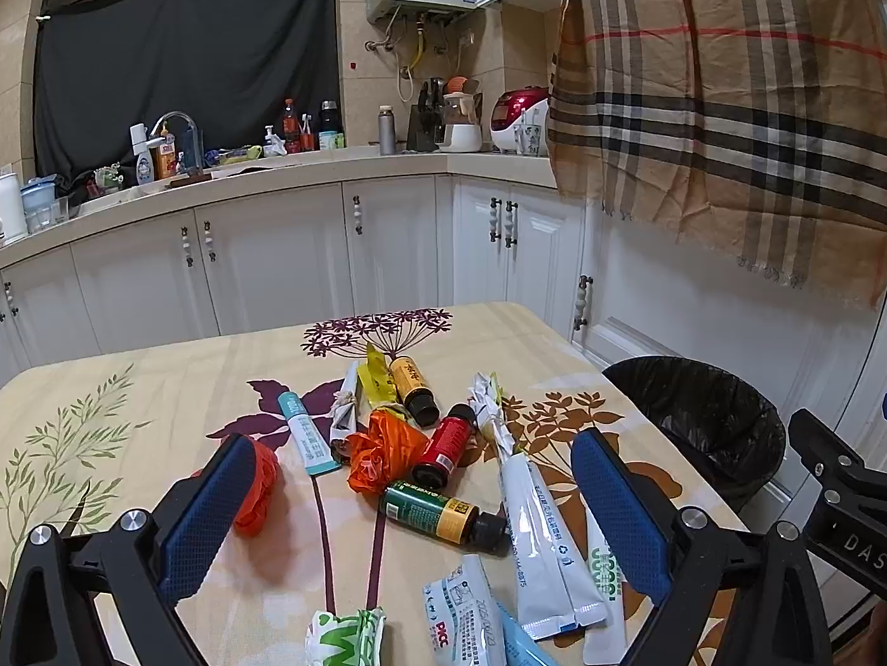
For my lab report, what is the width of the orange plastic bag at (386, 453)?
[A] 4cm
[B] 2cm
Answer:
A
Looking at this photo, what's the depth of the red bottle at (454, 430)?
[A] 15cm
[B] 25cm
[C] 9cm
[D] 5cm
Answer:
B
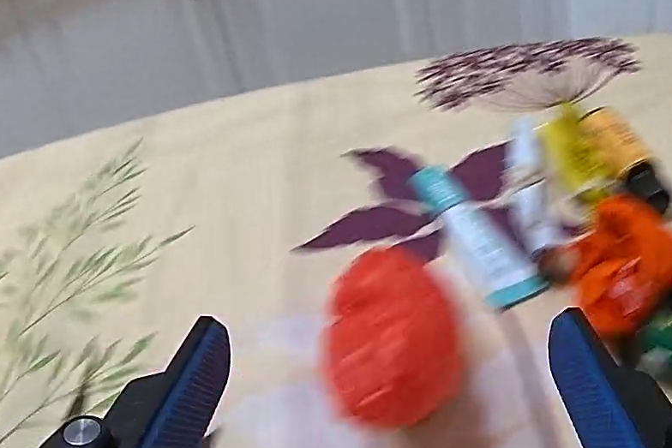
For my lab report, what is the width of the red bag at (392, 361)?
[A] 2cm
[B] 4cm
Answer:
B
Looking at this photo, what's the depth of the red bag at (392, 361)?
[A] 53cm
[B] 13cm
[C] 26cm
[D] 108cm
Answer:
B
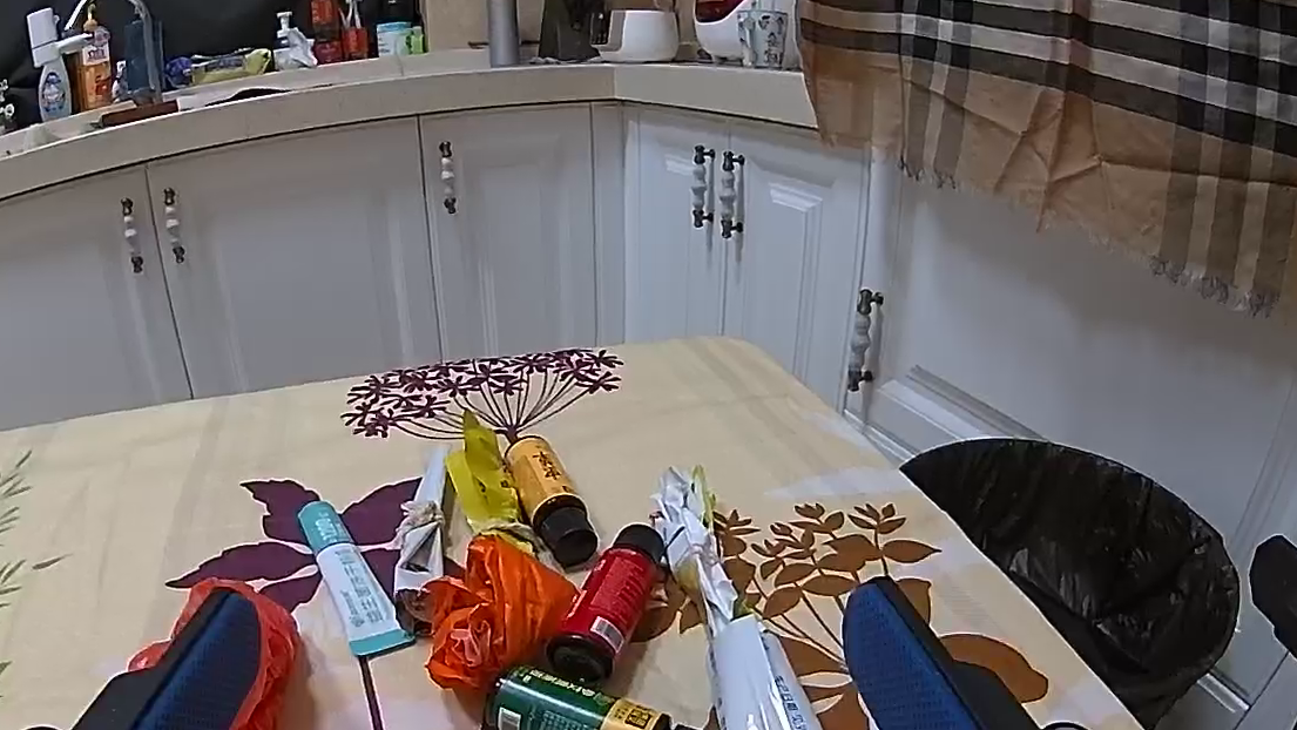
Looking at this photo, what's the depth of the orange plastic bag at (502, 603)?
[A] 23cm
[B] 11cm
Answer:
A
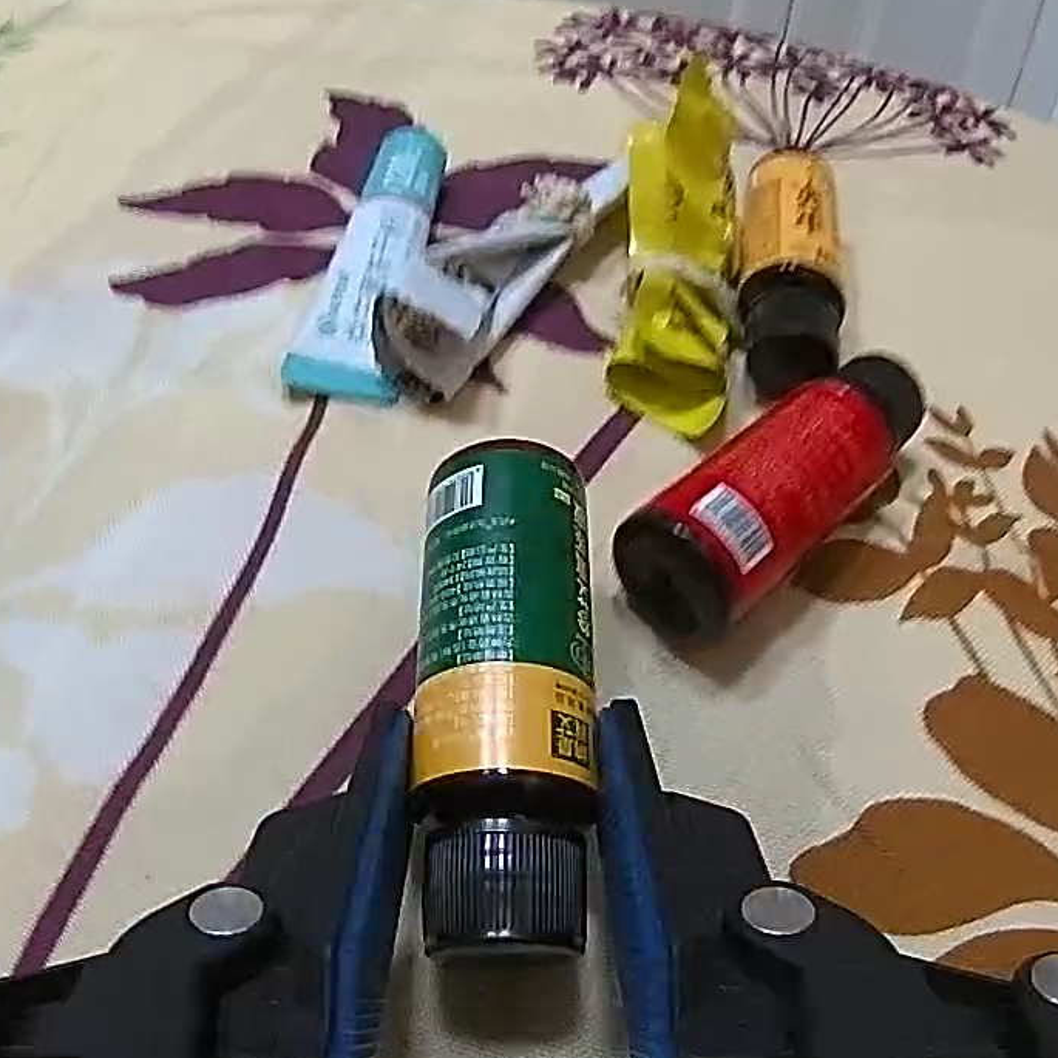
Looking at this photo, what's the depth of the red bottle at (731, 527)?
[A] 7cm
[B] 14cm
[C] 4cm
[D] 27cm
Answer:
B
